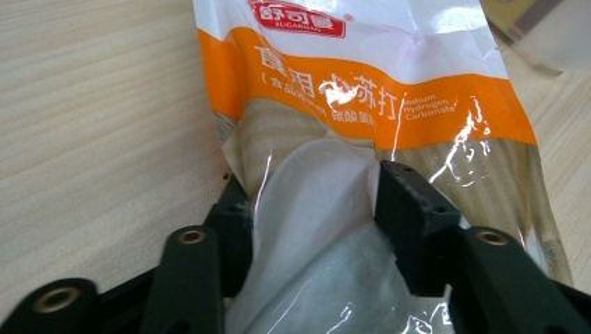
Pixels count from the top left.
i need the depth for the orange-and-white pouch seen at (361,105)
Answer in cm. 10.4 cm from the camera.
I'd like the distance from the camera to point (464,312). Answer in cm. The camera is 6.6 cm from point (464,312).
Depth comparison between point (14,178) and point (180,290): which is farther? Point (14,178), it's more distant.
